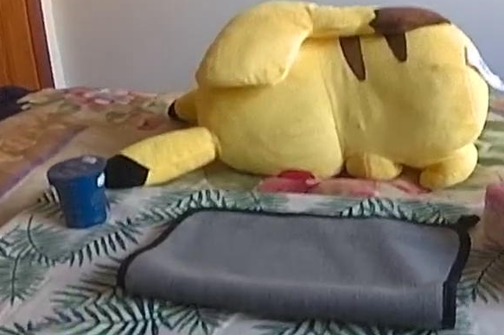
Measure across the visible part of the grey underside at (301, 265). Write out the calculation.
Physical size ≈ 27.6 cm
Endpoints: (138, 254), (448, 276)
Apparent size = √((448 - 138)² + (276 - 254)²) = 311 px
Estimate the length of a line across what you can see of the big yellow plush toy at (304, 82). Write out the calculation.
Physical size ≈ 21.6 cm
Endpoints: (304, 170), (305, 2)
Apparent size = √((305 - 304)² + (170 - 2)²) = 168 px
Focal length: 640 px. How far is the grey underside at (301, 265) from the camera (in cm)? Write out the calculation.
Depth = focal length · physical size / apparent size = 640 · 27.6 / 311 = 56.8 cm
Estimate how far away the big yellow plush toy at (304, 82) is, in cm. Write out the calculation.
Depth = focal length · physical size / apparent size = 640 · 21.6 / 168 = 82.3 cm
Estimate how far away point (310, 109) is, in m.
0.783
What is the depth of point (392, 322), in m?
0.485
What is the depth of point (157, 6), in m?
1.906
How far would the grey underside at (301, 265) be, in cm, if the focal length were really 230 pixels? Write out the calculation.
Depth = focal length · physical size / apparent size = 230 · 27.6 / 311 = 20.4 cm
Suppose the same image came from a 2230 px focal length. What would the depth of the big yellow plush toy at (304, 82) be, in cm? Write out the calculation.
Depth = focal length · physical size / apparent size = 2230 · 21.6 / 168 = 286.7 cm
